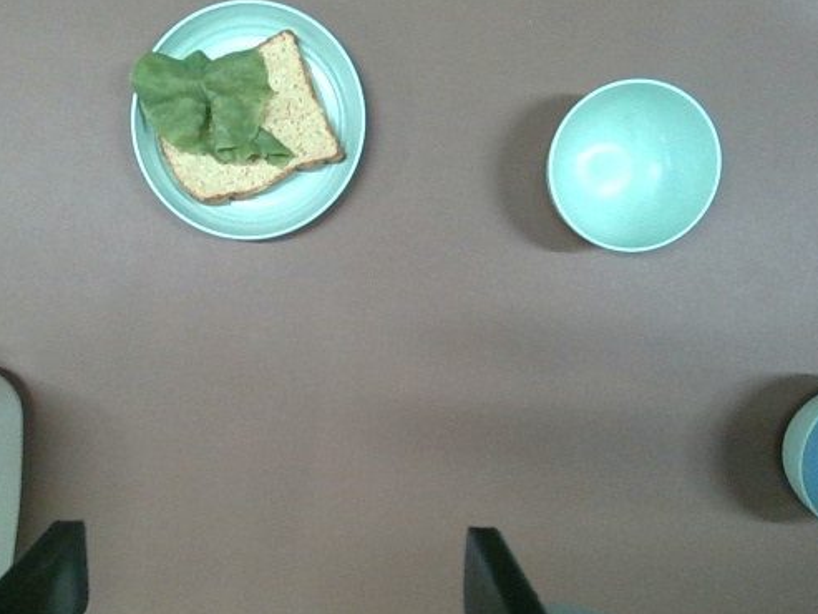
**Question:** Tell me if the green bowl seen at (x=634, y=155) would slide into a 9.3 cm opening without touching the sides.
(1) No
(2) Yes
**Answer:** (1)

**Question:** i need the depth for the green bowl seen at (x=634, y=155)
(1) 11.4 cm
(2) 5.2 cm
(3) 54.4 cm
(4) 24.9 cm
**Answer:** (3)

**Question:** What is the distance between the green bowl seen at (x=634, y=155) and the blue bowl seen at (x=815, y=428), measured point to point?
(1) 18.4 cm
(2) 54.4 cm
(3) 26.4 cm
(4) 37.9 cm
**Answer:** (3)

